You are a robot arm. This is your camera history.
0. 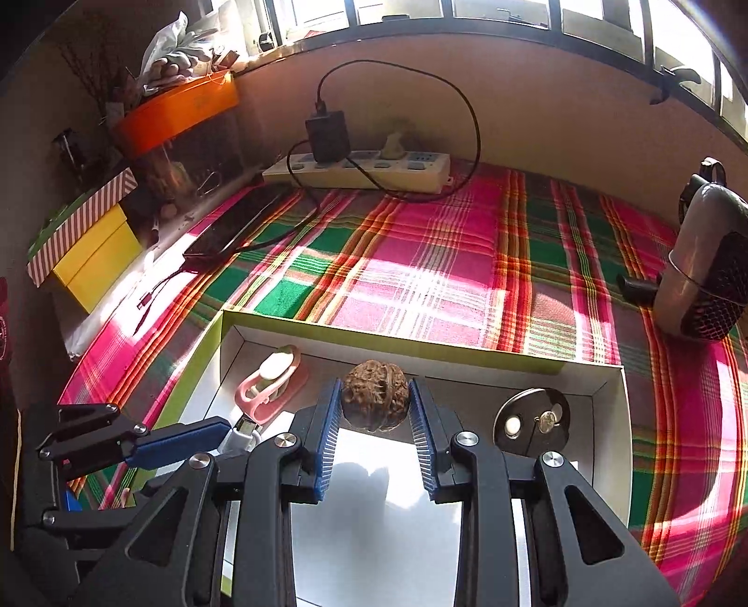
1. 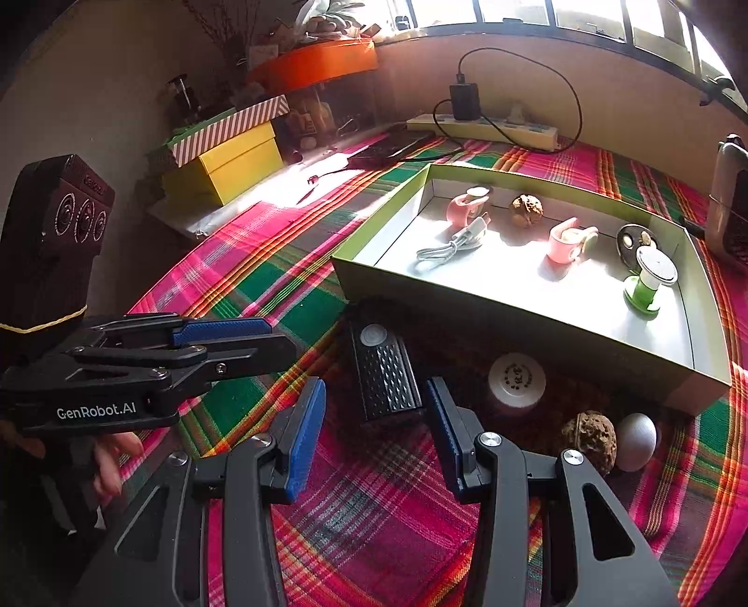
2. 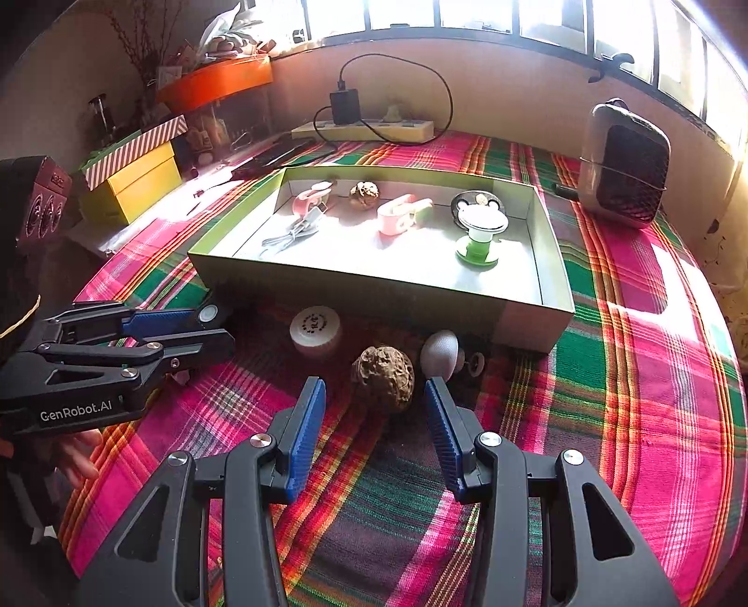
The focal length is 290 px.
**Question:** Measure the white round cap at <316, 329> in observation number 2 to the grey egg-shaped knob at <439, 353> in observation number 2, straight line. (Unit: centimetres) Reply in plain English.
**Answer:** It comes to 6.2 centimetres.

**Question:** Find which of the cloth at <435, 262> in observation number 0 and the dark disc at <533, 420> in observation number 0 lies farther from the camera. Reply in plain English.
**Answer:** The cloth is farther.

